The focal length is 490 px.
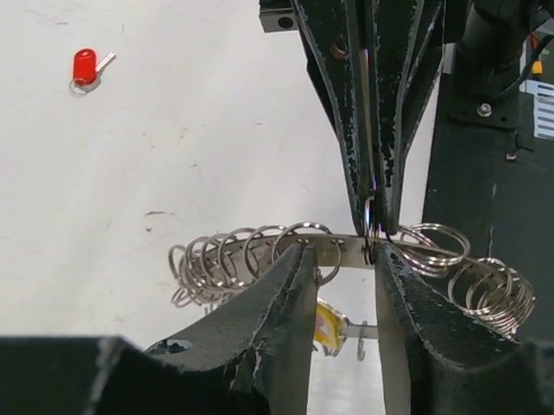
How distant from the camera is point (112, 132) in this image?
489mm

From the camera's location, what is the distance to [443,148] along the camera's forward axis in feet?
1.475

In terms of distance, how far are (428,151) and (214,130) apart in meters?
0.204

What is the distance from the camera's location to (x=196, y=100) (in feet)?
1.631

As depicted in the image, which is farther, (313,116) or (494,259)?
(313,116)

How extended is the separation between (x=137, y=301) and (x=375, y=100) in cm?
33.0

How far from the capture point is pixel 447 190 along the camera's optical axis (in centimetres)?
43.1

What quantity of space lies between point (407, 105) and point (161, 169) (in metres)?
0.351

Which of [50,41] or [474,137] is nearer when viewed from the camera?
[474,137]

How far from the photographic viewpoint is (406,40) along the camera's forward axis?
0.416ft

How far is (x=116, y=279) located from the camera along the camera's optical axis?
1.394ft

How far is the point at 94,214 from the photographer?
1.485 feet

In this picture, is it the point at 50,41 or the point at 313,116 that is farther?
the point at 50,41

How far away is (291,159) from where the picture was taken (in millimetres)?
458

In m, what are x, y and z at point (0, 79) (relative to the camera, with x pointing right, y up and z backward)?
(-0.272, 0.128, -0.527)

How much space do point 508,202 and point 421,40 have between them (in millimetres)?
327

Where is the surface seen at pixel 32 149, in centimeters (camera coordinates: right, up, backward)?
(-22.4, 5.4, -48.8)

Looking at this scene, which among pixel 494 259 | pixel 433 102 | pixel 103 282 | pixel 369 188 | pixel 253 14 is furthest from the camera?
pixel 253 14

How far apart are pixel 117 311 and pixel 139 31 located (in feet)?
0.988

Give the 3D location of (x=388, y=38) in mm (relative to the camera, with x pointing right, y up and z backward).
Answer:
(30, 45, -127)

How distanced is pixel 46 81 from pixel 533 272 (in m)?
0.498

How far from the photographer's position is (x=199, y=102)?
49.6 centimetres

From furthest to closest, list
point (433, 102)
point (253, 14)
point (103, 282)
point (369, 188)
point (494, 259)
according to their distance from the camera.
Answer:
point (253, 14), point (433, 102), point (103, 282), point (494, 259), point (369, 188)
